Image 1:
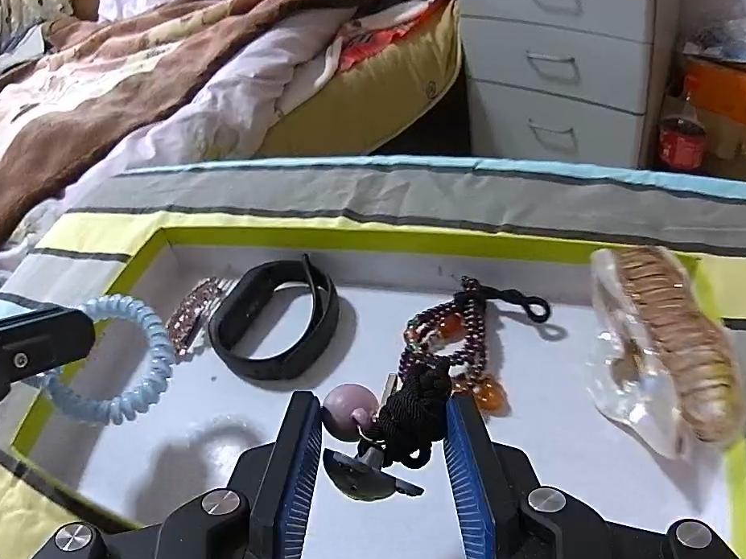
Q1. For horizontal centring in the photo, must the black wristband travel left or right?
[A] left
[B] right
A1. B

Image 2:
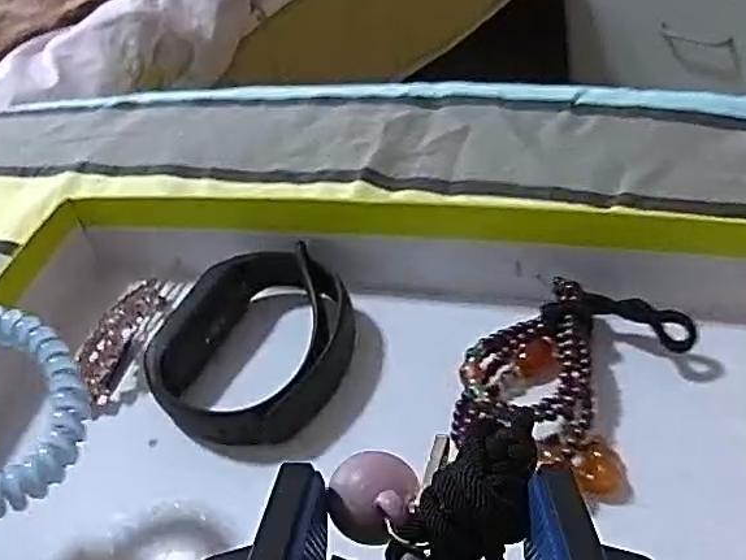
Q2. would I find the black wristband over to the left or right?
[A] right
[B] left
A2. B

